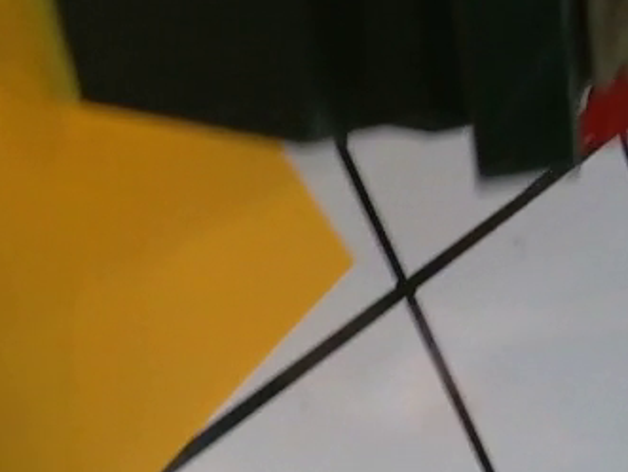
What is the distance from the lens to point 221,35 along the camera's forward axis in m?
0.09

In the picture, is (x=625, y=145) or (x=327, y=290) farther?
(x=625, y=145)

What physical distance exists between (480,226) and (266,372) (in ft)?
0.24

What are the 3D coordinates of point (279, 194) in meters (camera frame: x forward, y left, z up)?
(0.163, 0.008, 0.009)

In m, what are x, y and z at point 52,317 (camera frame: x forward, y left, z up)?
(0.129, 0.047, -0.014)

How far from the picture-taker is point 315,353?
0.534 ft

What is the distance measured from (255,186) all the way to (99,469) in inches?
2.59

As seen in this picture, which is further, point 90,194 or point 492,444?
point 492,444

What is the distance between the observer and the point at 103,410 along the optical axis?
0.13 m

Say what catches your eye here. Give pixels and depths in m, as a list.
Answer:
- paper (21, 304): 0.126 m

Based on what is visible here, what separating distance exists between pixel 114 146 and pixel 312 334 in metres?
0.06

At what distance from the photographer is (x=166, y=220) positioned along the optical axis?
5.73 inches

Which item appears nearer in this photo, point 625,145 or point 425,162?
point 425,162

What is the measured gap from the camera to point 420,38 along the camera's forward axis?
0.09 metres

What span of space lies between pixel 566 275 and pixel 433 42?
0.14m

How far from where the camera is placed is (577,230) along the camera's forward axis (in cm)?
22.3

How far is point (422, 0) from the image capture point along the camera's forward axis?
0.300ft

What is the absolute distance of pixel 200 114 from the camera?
95mm
